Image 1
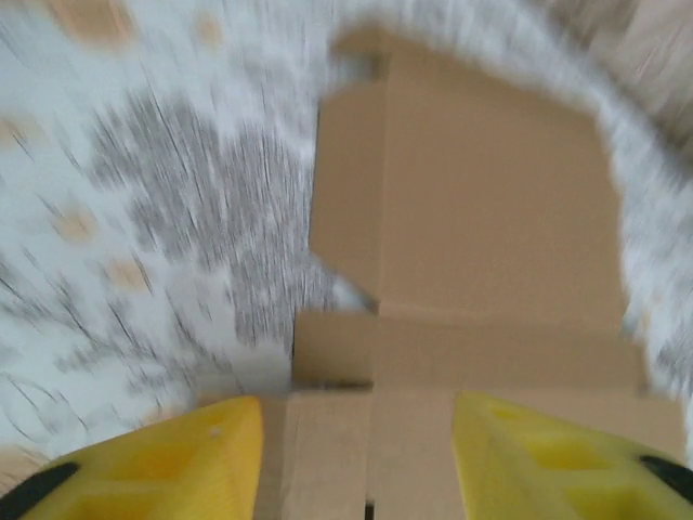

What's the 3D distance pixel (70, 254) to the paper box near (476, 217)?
about 0.208 meters
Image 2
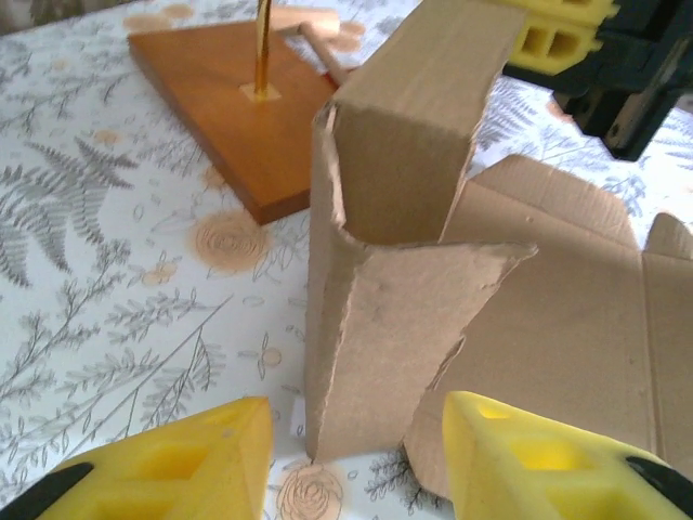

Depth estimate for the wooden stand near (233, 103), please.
about 0.301 meters
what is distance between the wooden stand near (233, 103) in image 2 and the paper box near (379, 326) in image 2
about 0.250 meters
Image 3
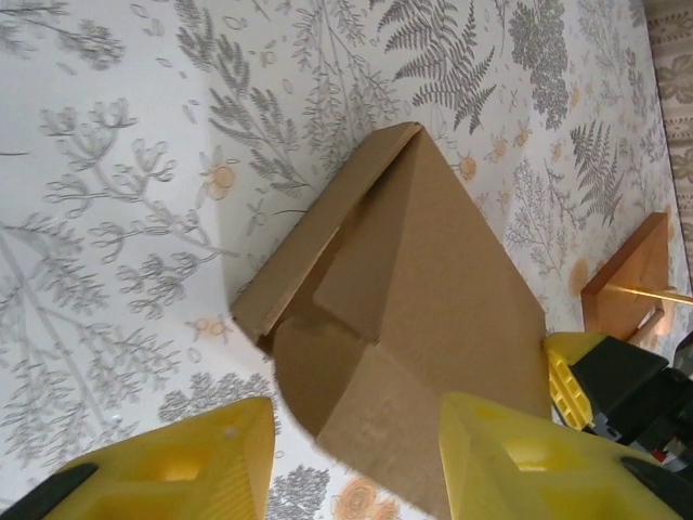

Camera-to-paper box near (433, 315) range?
about 0.185 meters
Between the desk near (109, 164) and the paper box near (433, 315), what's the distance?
about 0.157 meters
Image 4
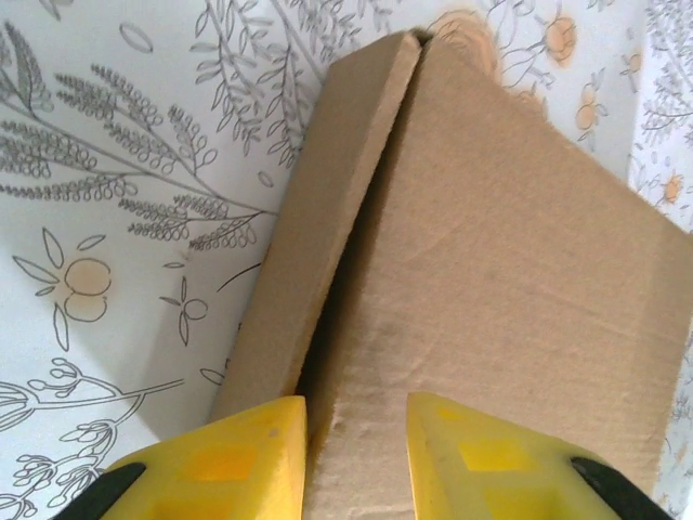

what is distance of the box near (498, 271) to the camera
about 0.117 meters
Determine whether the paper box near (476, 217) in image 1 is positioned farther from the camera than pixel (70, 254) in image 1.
yes
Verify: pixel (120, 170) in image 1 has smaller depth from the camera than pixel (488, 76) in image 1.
yes
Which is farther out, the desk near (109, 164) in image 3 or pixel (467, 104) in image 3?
pixel (467, 104) in image 3
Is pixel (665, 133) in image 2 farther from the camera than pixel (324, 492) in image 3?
yes
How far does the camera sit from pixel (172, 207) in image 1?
about 0.191 meters
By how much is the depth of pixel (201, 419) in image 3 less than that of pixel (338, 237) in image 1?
0.140 meters
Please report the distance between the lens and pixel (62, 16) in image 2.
about 0.367 meters
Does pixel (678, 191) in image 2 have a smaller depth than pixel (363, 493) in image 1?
no
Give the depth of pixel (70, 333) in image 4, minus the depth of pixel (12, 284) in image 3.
-0.059 meters
